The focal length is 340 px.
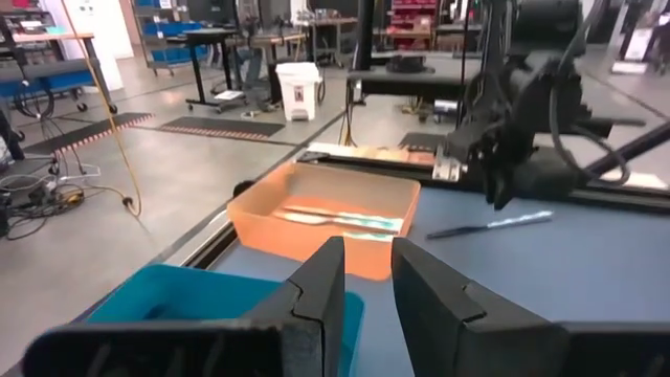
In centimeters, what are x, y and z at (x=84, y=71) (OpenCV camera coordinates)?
(-289.4, -136.9, 382.5)

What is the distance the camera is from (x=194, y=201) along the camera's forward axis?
251.0 centimetres

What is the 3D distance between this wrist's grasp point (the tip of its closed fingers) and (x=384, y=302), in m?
0.33

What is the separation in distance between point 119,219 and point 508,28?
262.2 cm

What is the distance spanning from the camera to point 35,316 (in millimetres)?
1596

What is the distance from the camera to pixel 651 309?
0.39 metres

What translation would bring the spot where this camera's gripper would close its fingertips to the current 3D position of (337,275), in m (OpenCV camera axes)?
(-0.010, 0.000, -0.031)

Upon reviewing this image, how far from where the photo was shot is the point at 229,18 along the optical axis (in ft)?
14.18

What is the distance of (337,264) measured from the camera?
84mm

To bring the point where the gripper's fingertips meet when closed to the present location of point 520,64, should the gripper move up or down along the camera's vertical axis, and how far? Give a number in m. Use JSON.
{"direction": "up", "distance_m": 0.159}

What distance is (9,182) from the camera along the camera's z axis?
2.60 metres

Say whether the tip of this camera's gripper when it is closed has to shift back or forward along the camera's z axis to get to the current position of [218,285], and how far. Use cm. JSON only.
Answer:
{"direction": "forward", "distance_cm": 26.0}

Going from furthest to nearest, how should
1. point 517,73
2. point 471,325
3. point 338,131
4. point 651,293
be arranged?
1. point 338,131
2. point 651,293
3. point 517,73
4. point 471,325

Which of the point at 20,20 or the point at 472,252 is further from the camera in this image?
the point at 20,20

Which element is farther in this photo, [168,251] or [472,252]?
[168,251]

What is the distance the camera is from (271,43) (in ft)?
15.27

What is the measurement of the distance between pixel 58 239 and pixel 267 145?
1.88 meters

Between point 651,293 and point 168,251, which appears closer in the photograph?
point 651,293

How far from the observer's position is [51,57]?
12.768 feet

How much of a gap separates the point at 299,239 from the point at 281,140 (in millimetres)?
3202

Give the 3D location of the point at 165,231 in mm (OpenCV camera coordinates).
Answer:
(-1112, 259, 2181)

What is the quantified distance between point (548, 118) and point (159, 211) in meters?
2.57

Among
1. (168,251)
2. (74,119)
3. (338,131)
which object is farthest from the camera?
(74,119)

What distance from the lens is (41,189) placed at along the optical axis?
2.62m

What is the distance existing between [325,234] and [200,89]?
16.142 ft

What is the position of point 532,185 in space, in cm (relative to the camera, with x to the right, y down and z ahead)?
(21.8, -0.7, 37.7)

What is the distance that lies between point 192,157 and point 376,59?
262.5 cm
